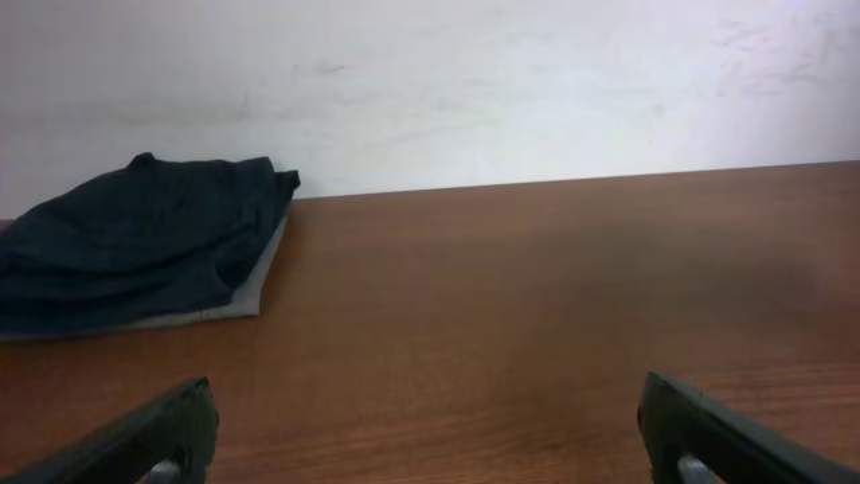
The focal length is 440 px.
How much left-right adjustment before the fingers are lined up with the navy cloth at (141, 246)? left: 28.3 centimeters
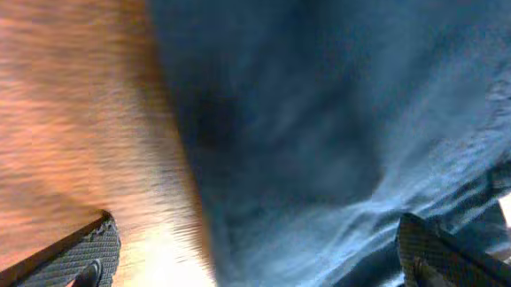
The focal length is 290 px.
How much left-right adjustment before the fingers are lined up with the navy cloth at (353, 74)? right: 3.8 centimeters
